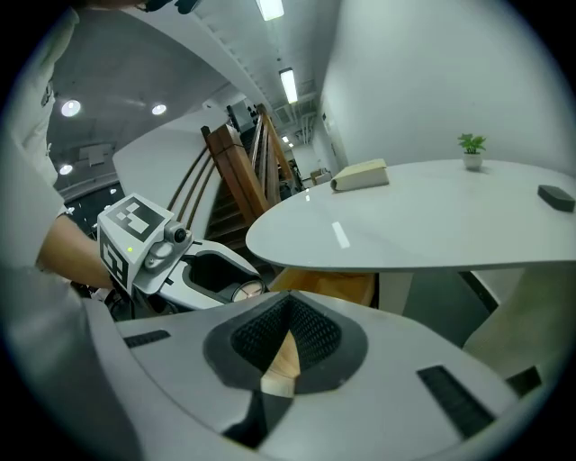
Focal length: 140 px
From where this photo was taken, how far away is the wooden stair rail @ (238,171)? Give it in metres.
Approximately 0.817 metres.
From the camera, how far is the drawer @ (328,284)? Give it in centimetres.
It's roughly 38.7 centimetres from the lens.
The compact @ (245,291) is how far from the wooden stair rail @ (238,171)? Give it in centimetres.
Roughly 84.1 centimetres.
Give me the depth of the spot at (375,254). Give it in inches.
5.4 inches, roughly.
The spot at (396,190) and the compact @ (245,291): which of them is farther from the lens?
It would be the spot at (396,190).
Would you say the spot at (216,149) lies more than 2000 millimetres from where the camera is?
no
